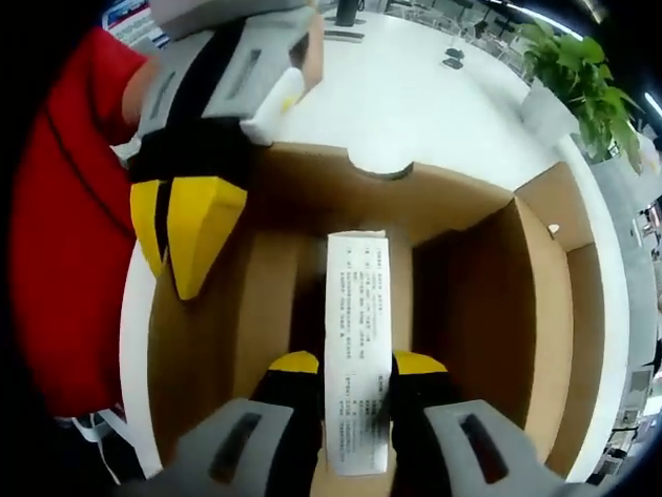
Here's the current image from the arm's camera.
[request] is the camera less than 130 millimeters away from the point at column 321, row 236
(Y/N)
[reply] N
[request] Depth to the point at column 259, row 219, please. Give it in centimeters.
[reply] That's 15.3 centimeters.
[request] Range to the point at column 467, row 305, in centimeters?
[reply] It's roughly 11.2 centimeters from the lens.
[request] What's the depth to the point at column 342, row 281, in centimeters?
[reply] Depth: 8.4 centimeters.
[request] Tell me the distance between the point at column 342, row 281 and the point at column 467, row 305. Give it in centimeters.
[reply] About 8.5 centimeters apart.
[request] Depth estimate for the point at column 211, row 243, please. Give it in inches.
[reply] Roughly 2.9 inches.
